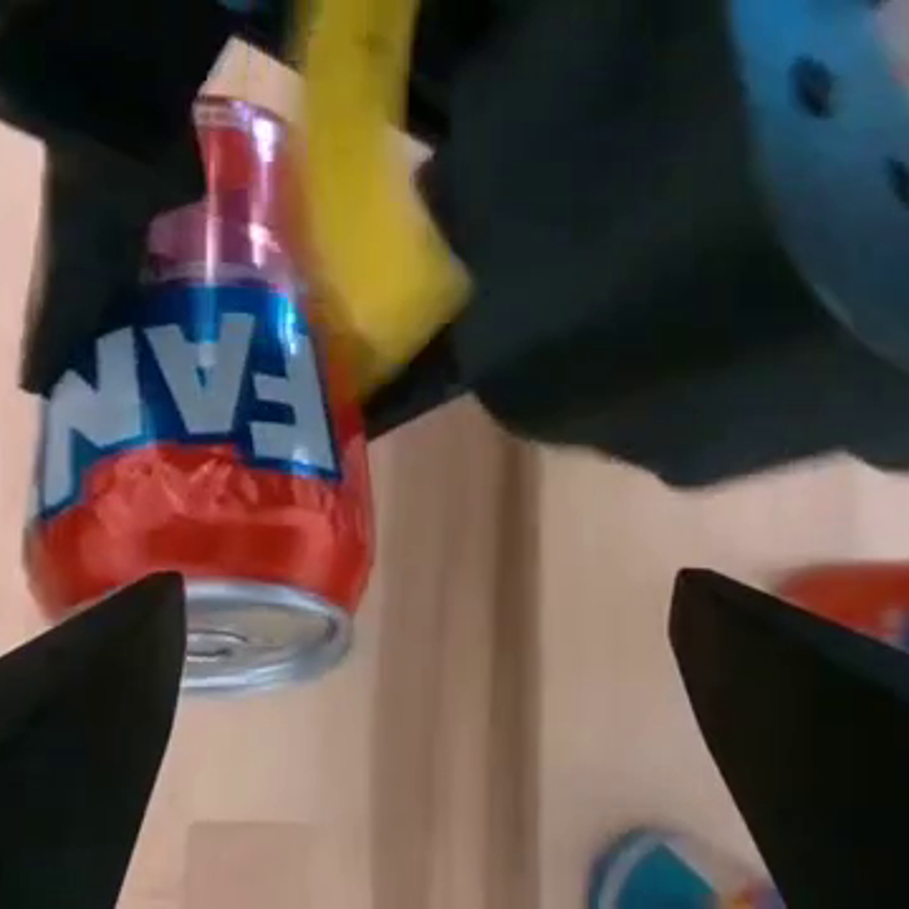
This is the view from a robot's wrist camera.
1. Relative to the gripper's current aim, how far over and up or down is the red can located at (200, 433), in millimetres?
Left: 38 millimetres, up: 13 millimetres.
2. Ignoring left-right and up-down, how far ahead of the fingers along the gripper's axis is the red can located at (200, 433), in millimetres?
~32 millimetres.
